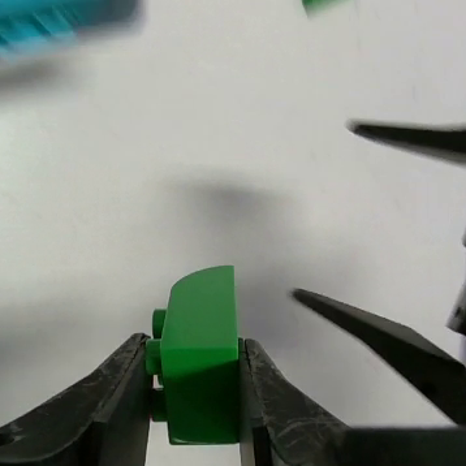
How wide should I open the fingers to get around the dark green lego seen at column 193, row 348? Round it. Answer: I'd say 2 centimetres.
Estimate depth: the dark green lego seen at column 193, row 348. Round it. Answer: That's 13 centimetres.
